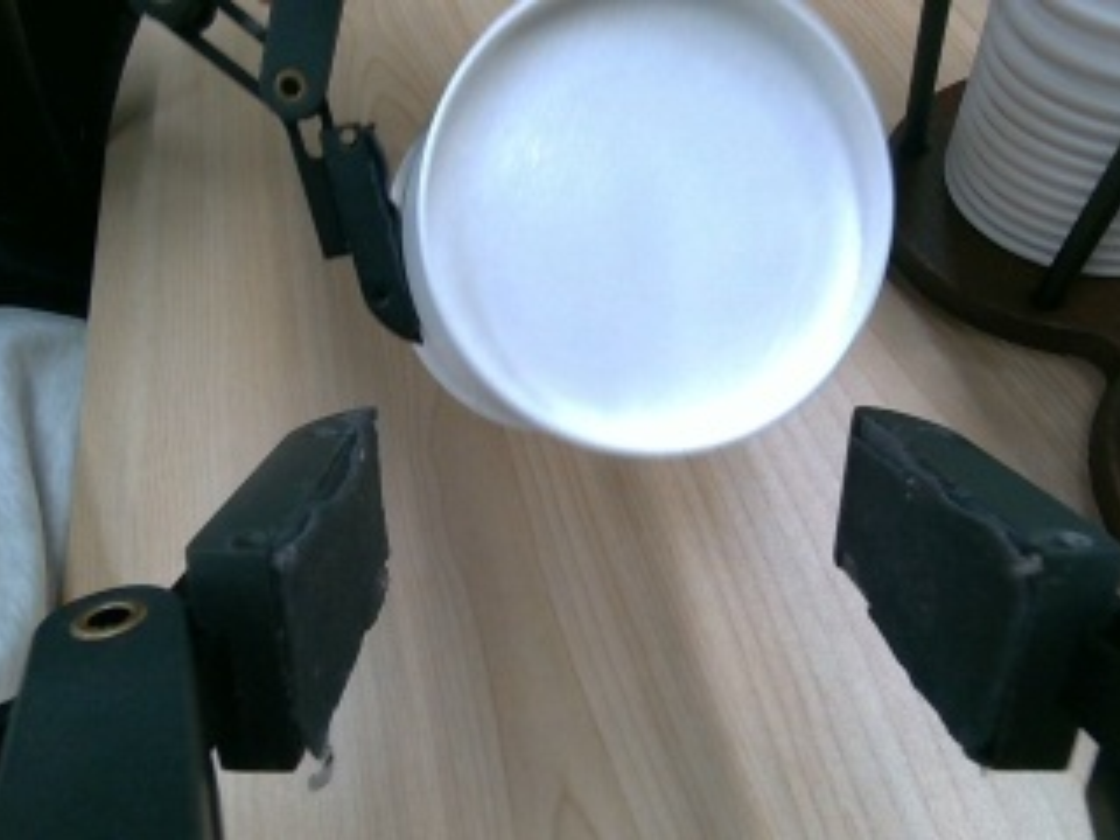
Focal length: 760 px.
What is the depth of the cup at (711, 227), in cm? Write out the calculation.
Real size ≈ 8.4 cm
Edge pixels: (404, 227), (890, 227)
Apparent size = 890 - 404 = 486 px
Distance from the camera = focal length · real size / apparent size = 760 · 8.4 / 486 = 13.1 cm
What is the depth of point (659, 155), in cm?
12.9
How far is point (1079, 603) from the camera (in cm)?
6.5
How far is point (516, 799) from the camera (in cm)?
16.8
